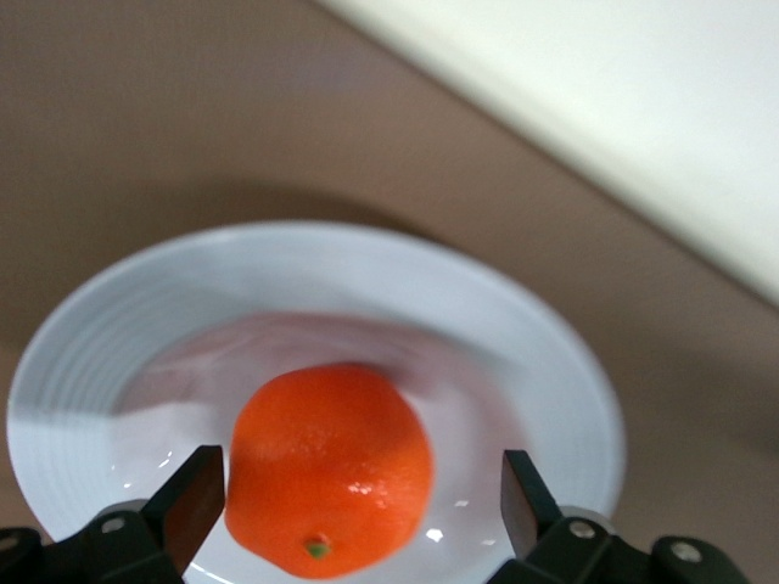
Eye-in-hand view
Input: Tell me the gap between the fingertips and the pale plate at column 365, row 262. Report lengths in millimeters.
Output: about 76 millimeters
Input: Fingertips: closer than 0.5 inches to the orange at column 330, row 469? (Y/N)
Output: N
